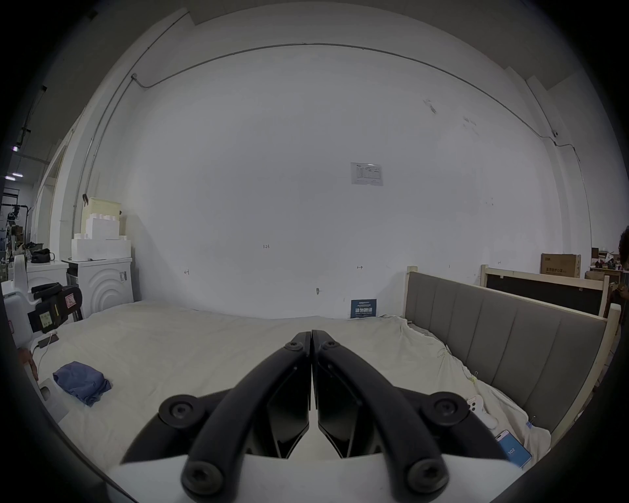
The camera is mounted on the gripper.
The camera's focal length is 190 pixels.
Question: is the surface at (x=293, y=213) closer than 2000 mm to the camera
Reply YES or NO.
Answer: YES.

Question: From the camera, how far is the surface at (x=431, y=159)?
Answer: 1183 mm.

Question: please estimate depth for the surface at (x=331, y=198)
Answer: 1188 mm.

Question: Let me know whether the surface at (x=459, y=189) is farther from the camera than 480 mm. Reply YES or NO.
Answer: YES.

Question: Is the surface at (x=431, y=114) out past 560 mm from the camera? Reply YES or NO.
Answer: YES.

